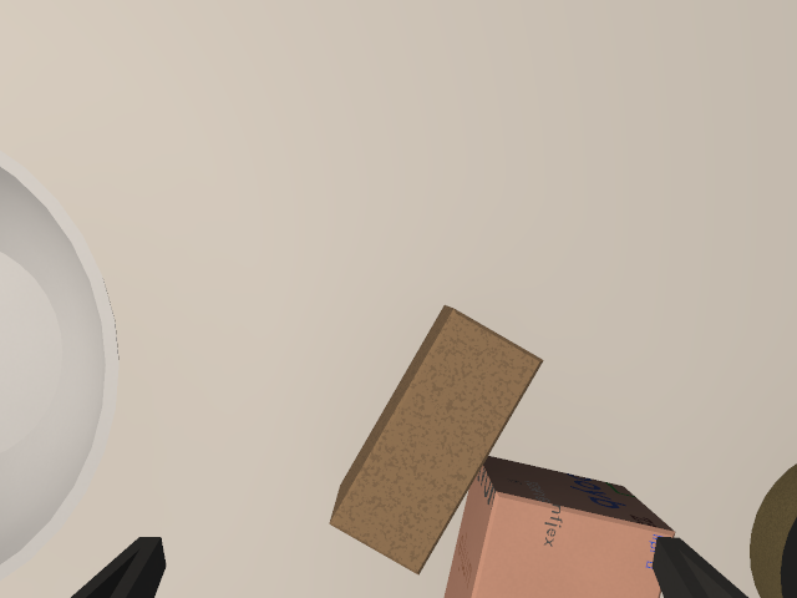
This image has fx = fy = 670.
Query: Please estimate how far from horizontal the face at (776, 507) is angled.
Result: Around 90°
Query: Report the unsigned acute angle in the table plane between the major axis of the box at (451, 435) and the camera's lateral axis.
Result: Around 60°
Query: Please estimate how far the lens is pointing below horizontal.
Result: Around 89°
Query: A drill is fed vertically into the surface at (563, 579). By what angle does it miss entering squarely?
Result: Around 0°
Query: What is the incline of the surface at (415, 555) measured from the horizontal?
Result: Around 0°
